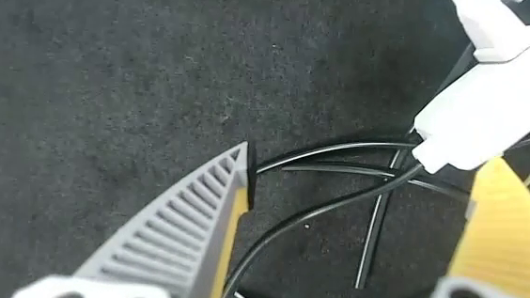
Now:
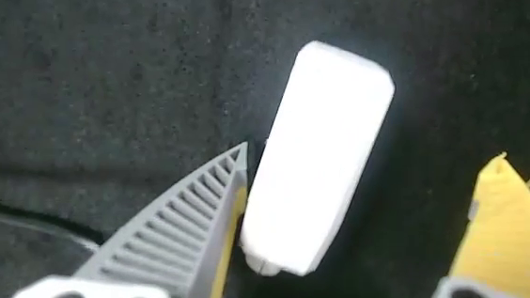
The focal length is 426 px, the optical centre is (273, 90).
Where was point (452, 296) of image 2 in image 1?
on the gripper
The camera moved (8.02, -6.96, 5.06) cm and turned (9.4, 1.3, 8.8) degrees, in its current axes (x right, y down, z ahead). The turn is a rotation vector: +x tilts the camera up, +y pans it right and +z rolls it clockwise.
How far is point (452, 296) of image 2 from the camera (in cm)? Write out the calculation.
In image 1: it moves with the camera, so can't triangulate
Depth ≈ 7.2 cm
